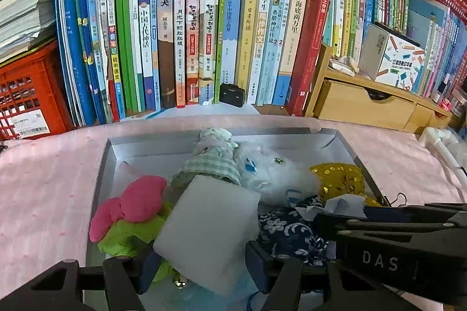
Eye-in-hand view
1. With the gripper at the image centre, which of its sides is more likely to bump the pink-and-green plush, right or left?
Left
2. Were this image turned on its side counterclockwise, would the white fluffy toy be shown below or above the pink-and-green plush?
Above
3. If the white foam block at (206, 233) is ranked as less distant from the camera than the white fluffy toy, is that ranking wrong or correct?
Correct
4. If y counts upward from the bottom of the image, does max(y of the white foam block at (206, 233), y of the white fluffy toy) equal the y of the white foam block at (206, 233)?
No
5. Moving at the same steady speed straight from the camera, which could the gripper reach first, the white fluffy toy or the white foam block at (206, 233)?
The white foam block
